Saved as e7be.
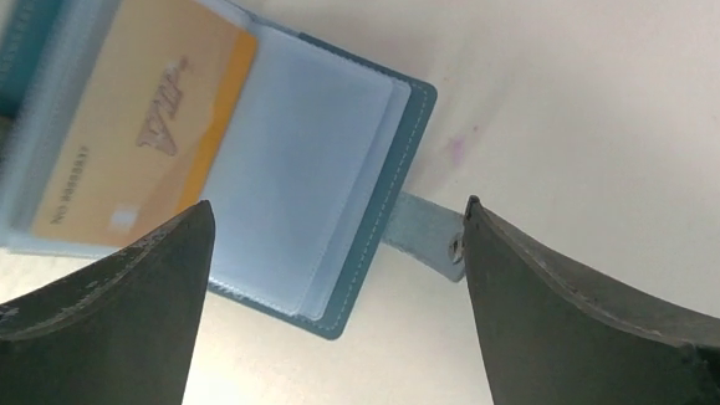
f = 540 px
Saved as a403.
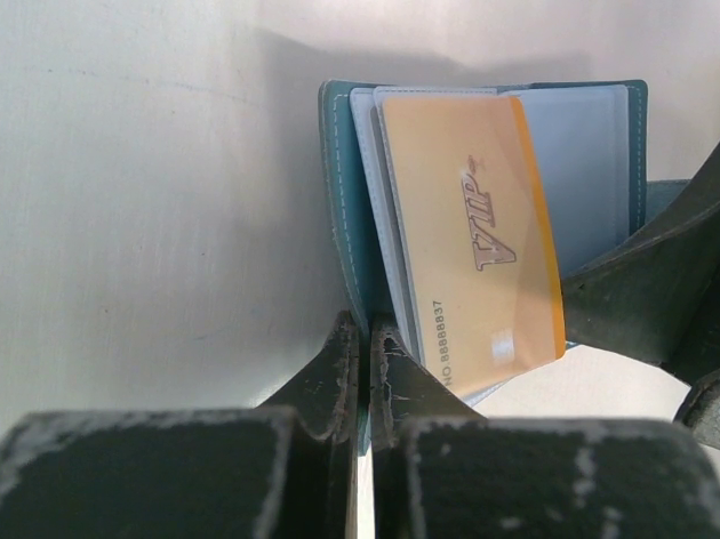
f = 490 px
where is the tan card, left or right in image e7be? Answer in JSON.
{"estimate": "left"}
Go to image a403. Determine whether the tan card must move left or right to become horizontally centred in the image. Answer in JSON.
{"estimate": "left"}
